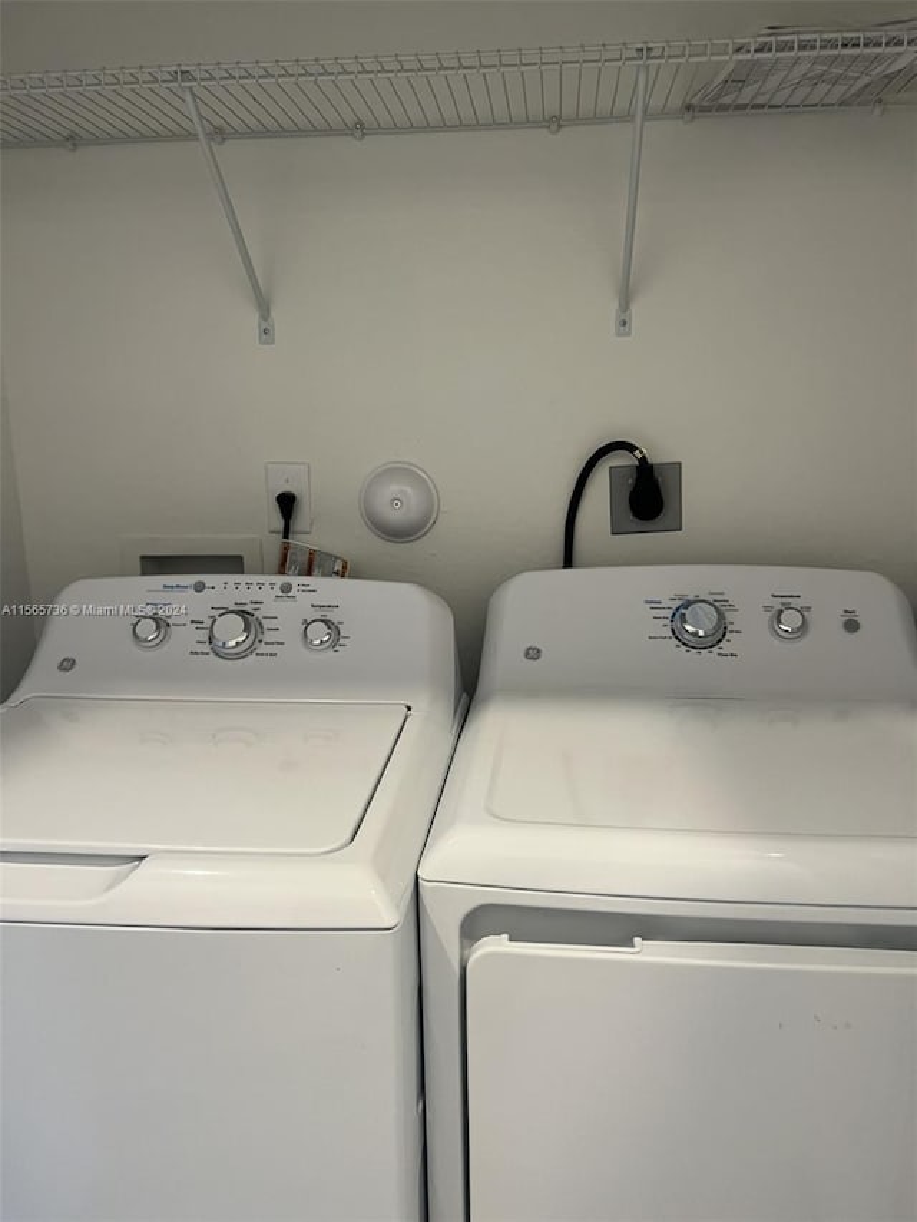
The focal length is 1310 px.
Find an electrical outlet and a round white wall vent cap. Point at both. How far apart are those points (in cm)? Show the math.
Electrical outlet: at (623, 494), depth: about 205.2 cm
Round white wall vent cap: at (399, 502), depth: about 207.5 cm
Offset in the image plane: about 35.2 cm
Depth offset = 207.5 - 205.2 = 2.3 cm
Distance = sqrt(offset in the image plane^2 + depth offset^2) = sqrt(35.2^2 + 2.3^2) = 35.3 cm
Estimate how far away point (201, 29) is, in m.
1.994
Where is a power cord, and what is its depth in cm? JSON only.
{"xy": [636, 499], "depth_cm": 203.3}
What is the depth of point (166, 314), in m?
2.089
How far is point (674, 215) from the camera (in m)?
1.975
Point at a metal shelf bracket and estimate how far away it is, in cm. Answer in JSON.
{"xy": [629, 221], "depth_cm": 189.7}
